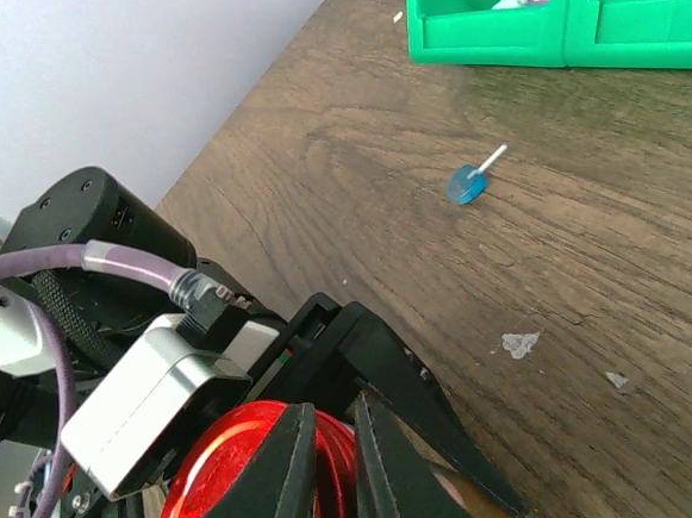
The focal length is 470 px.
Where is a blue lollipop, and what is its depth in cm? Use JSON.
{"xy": [467, 182], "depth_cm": 26.2}
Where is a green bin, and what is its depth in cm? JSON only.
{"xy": [599, 22], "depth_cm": 20.9}
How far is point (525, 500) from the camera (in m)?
0.17
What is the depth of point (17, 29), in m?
0.51
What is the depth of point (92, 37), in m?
0.54
